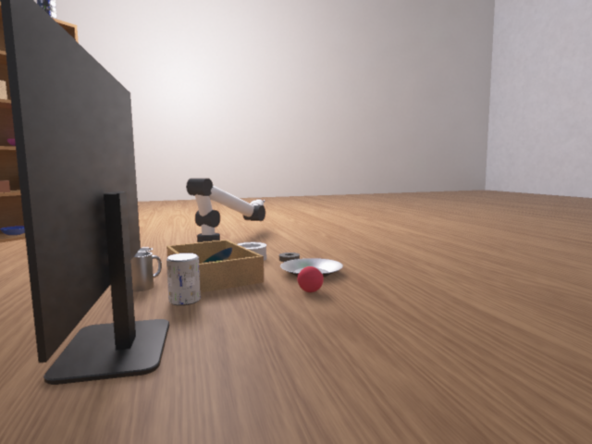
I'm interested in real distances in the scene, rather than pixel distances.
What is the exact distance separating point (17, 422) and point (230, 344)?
0.327 meters

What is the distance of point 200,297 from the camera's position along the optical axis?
38.94 inches

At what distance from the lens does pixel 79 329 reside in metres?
0.817

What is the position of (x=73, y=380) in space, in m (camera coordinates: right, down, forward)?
(-0.336, 0.240, 0.612)

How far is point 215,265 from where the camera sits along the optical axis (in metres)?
1.059

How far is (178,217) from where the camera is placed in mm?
2600

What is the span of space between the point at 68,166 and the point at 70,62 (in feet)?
0.468

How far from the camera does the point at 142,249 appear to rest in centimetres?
154.9

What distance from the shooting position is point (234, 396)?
1.884 ft

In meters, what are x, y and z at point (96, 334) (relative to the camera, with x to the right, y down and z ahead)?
(-0.378, 0.213, 0.769)

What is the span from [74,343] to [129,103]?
1.732 ft

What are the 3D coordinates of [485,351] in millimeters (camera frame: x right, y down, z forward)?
(325, 224, 702)

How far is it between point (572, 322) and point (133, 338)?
33.82 inches

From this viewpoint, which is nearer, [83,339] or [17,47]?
[17,47]

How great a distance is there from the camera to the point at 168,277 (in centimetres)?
95.0

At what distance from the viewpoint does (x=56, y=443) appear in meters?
0.480

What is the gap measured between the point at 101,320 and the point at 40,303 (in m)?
0.498

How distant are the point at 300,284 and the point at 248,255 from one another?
9.51 inches

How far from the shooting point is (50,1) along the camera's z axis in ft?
6.338
